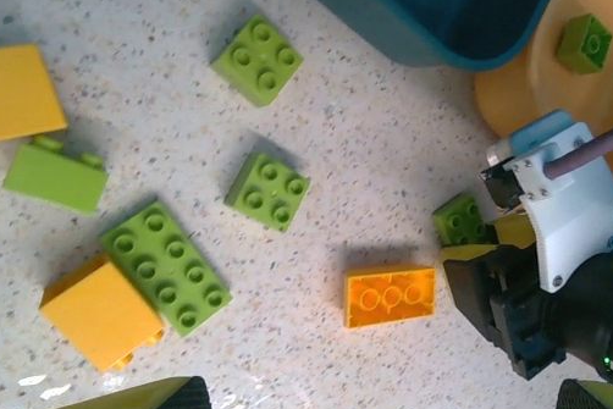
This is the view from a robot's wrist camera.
Question: Toward which side of the photo does the small light green brick at (269, 192) have to be moved to sit in line with the gripper?
Answer: right

Question: The yellow brick at (22, 104) doesn't move. Which way, right or left, does the small light green brick at (269, 192) need to travel in the image to reach it?
Answer: left

Question: To get to the small light green brick at (269, 192), does the yellow brick at (22, 104) need to travel up or down in the frame?
Answer: down

